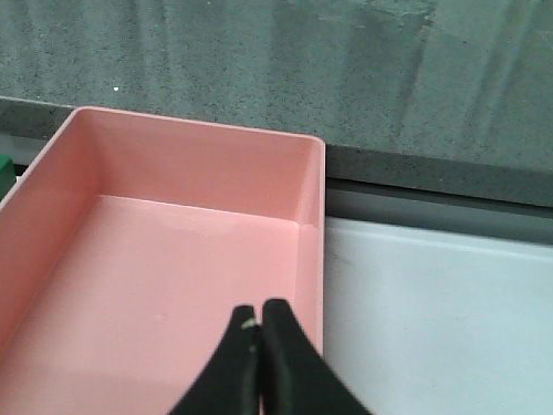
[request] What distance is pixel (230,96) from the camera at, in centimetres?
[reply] About 58.1 centimetres
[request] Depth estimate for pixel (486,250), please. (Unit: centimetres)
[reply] About 57.6 centimetres
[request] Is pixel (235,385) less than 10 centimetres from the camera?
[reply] Yes
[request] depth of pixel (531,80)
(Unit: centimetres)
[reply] About 71.6 centimetres
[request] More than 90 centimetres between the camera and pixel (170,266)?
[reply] No
